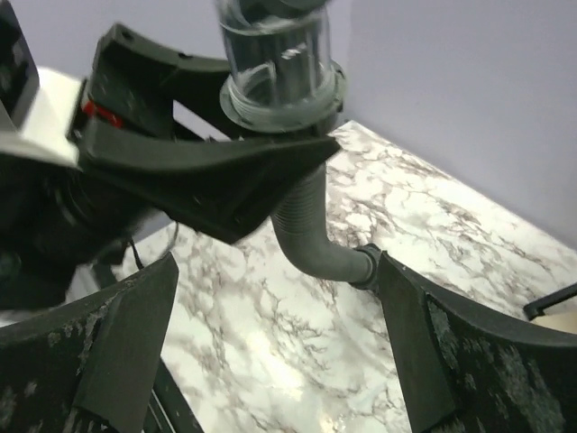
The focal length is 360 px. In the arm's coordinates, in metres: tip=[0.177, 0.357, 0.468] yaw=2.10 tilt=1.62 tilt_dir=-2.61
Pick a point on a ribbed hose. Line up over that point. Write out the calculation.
Ribbed hose: at (299, 220)
Where the gripper would land: below the picture
Gap right in the picture ≈ 0.010 m
Gap up in the picture ≈ 0.088 m
Picture right, in the arm's axes = (cos(yaw), sin(yaw)) = (cos(2.10), sin(2.10)) = (-0.505, 0.863)
Picture up, in the arm's axes = (-sin(yaw), cos(yaw)) = (-0.863, -0.505)
Move = gap right · picture right + gap up · picture up = 0.010 · (-0.505, 0.863) + 0.088 · (-0.863, -0.505) = (-0.081, -0.036) m
New position = tip + move = (0.177, 0.357) + (-0.081, -0.036) = (0.096, 0.321) m
Distance to move = √((-0.081)² + (-0.036)²) = 0.089 m
Lined up before moving (within 0.02 m)? 0.089 ≥ 0.02, so no
